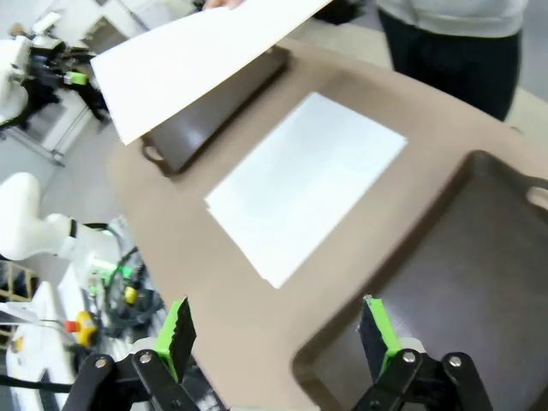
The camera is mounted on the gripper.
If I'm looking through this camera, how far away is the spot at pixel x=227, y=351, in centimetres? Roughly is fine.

It's roughly 43 cm from the lens.

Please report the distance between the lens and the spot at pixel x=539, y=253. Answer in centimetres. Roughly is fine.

Depth: 28 cm.

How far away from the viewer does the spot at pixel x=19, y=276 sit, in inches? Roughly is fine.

I'd estimate 104 in.

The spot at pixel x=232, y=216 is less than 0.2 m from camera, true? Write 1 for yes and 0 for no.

0

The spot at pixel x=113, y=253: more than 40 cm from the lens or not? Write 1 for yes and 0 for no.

1

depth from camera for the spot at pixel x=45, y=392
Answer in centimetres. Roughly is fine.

65 cm, roughly.

